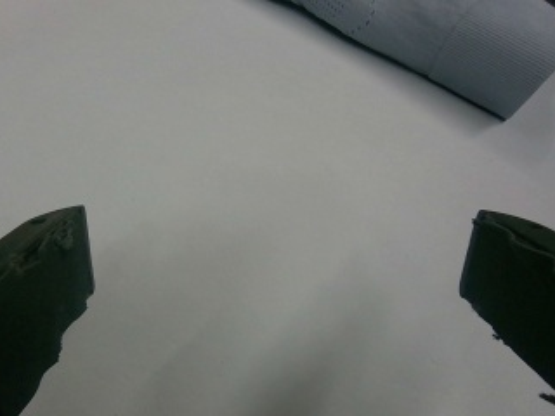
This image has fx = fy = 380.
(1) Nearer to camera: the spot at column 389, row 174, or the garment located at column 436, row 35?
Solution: The spot at column 389, row 174.
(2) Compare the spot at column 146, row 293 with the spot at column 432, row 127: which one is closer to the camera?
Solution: The spot at column 146, row 293.
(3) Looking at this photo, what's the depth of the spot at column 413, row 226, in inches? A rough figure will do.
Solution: 7 inches.
